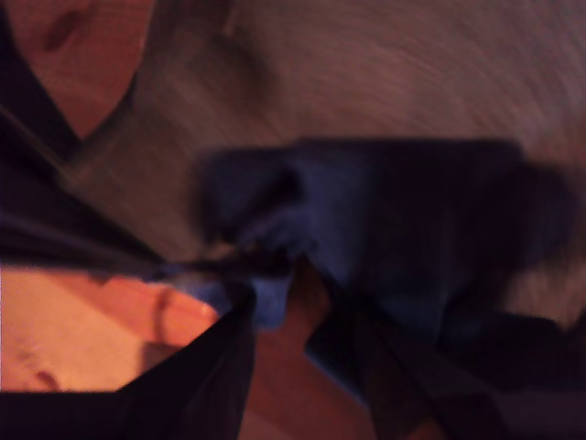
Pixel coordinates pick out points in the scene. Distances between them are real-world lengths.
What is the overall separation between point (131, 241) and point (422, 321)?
0.089m

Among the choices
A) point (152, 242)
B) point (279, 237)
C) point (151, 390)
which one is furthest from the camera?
point (279, 237)

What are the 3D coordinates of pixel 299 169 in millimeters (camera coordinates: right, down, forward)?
(0, -17, 139)

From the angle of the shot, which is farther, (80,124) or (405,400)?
(80,124)

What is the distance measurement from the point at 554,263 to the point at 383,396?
0.063 m

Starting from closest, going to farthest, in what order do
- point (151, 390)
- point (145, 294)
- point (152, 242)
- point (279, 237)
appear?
point (151, 390) < point (152, 242) < point (279, 237) < point (145, 294)

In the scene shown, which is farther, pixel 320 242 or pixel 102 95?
pixel 102 95

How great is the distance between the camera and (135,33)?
0.195 metres

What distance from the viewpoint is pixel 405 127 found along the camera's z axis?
13.4 centimetres

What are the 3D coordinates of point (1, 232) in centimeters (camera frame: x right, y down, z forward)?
(-6.9, 0.3, 9.7)

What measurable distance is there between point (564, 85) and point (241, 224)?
10.3 centimetres

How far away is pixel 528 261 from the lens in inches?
4.79

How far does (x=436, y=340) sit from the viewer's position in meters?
0.129

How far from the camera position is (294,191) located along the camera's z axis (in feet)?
0.453

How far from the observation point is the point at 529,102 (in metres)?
0.123

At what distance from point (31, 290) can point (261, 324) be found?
131mm

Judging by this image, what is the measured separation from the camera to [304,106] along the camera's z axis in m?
0.143

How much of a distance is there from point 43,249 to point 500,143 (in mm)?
129

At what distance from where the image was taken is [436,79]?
131 mm

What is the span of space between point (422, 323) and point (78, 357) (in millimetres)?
155

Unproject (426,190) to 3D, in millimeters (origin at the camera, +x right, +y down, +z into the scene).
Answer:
(40, -9, 132)

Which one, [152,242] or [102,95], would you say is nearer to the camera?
[152,242]

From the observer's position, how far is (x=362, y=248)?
139 millimetres
